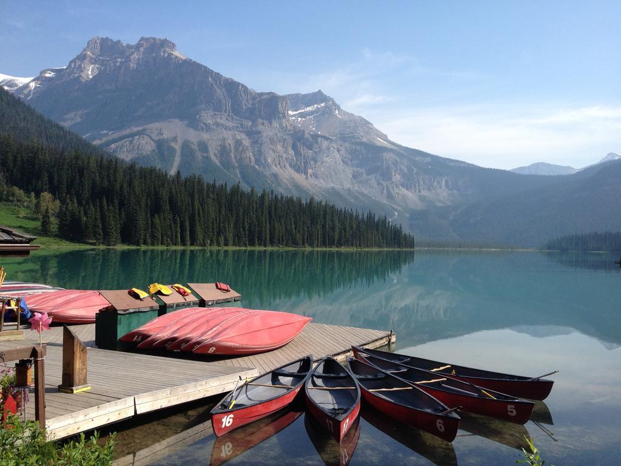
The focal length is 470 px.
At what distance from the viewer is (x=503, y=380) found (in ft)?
51.5

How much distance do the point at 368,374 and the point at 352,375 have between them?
3.49ft

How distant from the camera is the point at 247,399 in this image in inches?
527

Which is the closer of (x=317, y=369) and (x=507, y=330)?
(x=317, y=369)

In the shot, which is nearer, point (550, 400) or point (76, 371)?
point (76, 371)

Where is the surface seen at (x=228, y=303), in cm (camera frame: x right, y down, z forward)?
(-632, 547, 3644)

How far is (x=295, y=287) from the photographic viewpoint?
4856 cm

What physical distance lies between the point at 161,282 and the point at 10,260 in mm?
34355

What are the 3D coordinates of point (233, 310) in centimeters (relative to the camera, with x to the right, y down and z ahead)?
(-338, 341, 2058)

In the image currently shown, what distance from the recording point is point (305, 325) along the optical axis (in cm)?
2402

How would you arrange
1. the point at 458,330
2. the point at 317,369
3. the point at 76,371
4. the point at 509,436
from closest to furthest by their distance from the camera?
the point at 76,371
the point at 509,436
the point at 317,369
the point at 458,330

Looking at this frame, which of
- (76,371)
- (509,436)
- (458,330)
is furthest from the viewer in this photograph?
(458,330)

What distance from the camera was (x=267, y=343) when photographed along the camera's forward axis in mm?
18844

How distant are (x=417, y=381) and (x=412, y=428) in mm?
2376

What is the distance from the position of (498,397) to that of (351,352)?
7.30 metres

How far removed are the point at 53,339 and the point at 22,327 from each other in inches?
90.0

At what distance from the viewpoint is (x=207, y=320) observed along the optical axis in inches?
742

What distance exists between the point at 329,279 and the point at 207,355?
4250 cm

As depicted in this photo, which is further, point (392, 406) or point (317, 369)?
point (317, 369)

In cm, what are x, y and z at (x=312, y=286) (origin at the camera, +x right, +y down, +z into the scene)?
(23, 577, 5056)

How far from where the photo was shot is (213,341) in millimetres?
17109

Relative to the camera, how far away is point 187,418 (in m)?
13.5

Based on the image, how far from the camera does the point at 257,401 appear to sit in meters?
13.3
